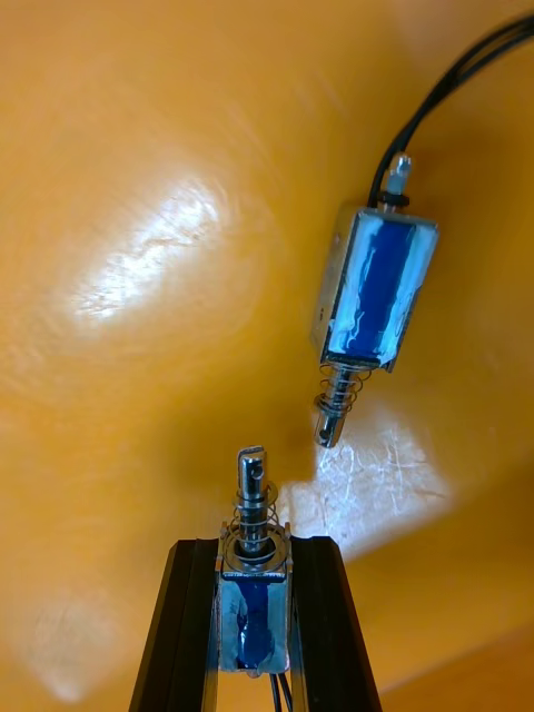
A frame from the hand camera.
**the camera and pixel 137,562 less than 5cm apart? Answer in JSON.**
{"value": false}

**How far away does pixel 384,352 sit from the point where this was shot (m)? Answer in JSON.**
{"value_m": 0.085}

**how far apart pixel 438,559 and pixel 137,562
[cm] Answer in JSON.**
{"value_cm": 8.5}

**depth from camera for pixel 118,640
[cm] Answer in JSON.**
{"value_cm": 13.5}

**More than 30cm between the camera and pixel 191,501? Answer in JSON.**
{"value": false}

